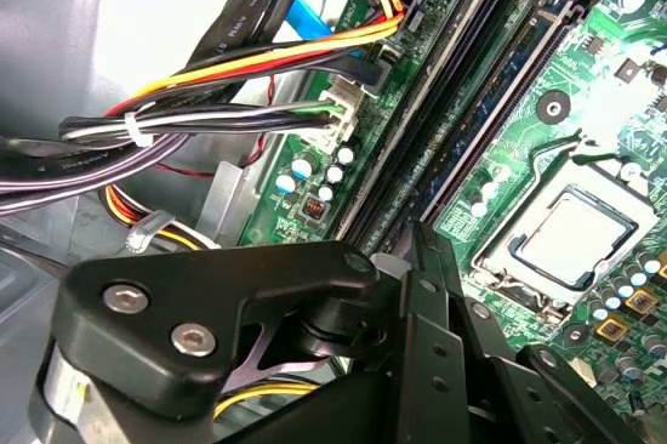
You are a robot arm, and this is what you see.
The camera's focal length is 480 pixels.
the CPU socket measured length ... 7 centimetres
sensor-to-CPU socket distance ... 19 centimetres
